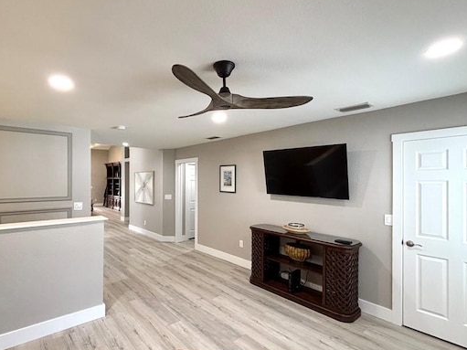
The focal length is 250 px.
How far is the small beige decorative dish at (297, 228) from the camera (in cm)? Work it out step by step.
Opposite edges: (282, 227), (309, 230)
Real size ≈ 36.4 cm
Size in pixels = sqrt((309 - 282)^2 + (230 - 227)^2) = 27 px
Depth = focal length * real size / size in pixels = 250 * 36.4 / 27 = 337.0 cm
